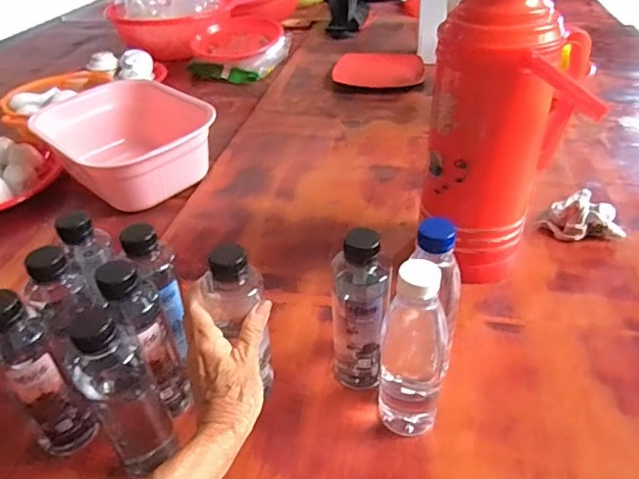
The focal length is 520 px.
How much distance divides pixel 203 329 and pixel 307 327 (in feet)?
0.650

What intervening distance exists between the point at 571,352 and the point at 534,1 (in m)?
0.356

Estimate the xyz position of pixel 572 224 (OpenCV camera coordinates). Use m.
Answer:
(0.337, -0.020, 0.701)

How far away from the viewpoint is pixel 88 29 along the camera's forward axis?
5.257 ft

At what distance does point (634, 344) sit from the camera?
56.2cm

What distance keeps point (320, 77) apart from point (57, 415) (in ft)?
3.213

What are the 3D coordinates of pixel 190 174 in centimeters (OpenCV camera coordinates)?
(-21.4, -10.7, 86.8)

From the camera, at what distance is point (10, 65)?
1527 mm

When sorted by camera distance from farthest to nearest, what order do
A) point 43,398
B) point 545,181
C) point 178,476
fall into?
point 545,181, point 43,398, point 178,476

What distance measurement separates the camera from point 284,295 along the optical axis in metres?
0.652

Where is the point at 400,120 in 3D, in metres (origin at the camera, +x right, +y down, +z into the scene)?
(0.159, -0.233, 1.026)

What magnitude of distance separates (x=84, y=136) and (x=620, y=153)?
36.66 inches

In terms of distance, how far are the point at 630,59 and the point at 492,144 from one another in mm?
913

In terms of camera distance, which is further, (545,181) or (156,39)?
(156,39)

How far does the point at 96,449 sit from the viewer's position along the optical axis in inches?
19.53

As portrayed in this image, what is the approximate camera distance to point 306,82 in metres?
1.216

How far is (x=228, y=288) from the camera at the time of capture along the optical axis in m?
0.447

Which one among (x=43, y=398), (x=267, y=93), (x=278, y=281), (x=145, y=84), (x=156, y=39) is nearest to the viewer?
(x=43, y=398)

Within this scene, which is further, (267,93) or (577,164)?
(267,93)

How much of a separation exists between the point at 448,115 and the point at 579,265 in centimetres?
27.7

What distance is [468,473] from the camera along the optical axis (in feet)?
1.513

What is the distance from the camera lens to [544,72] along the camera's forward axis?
0.500 metres

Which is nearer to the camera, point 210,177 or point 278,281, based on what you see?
point 278,281
